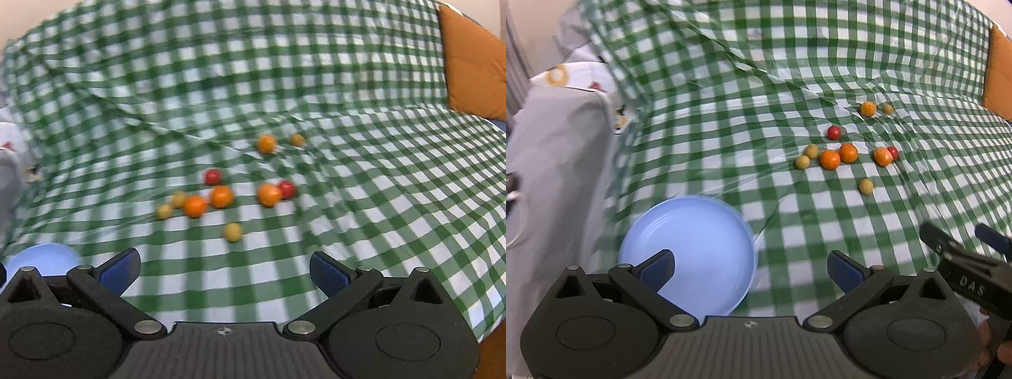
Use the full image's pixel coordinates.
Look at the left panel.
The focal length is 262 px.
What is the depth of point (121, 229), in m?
0.408
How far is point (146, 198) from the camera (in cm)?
45.8
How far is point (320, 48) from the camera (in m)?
0.588
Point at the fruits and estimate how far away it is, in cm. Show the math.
Pixel: (220, 197)
Edge pixels: (209, 197), (234, 197)
Size in the image = 234 - 209 = 25 px
Real size: about 4.0 cm
Depth = focal length * real size / size in the image = 262 * 4.0 / 25 = 41.9 cm
